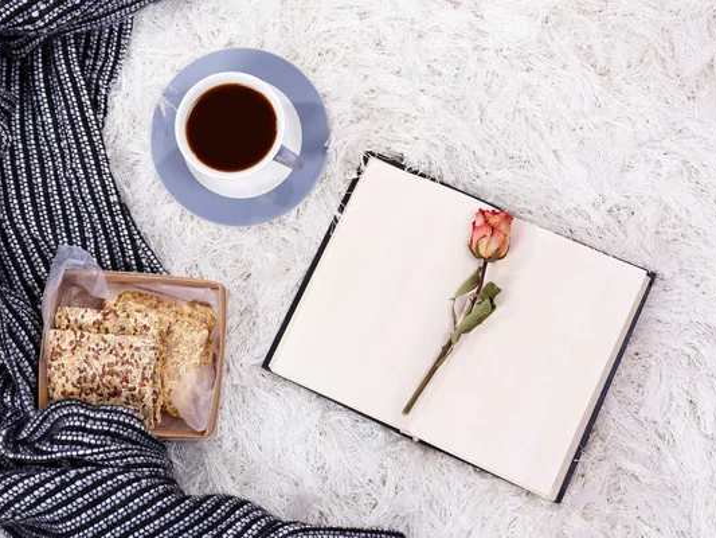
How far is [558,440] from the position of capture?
836 millimetres

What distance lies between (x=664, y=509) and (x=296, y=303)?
1.65ft

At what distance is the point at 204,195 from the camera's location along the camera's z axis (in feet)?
2.73

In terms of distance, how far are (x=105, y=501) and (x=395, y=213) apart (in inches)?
18.0

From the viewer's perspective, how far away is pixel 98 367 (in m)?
0.78

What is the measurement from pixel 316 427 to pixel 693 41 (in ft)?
2.13

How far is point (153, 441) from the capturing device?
31.6 inches

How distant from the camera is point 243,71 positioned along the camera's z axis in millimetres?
839

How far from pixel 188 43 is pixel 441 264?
0.41 metres

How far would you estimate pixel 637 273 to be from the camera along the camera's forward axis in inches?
32.9

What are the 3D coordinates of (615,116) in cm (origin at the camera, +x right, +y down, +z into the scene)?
(31, -18, 86)

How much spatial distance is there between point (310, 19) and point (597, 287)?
0.47 metres

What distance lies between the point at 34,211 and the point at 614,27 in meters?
0.73

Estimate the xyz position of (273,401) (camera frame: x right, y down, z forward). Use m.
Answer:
(-0.10, 0.16, 0.86)

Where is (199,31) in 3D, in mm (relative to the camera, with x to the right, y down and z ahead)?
(-194, -290, 870)

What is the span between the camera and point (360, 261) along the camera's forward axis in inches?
33.5

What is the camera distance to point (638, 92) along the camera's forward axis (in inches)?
33.7

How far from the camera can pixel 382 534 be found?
828 mm
